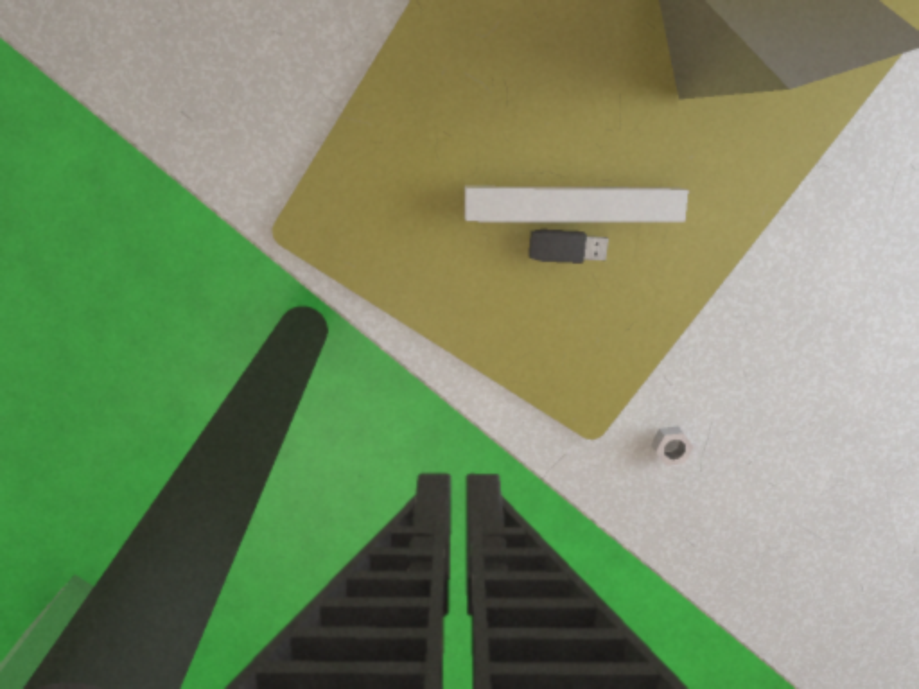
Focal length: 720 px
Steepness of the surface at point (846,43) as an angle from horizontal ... 56°
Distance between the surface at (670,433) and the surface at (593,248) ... 12 centimeters
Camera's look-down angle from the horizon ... 73°
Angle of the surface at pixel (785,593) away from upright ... 90°
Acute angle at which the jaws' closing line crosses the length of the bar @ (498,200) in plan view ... 0°
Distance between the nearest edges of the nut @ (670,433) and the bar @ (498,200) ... 12 centimeters
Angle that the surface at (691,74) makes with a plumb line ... 0°
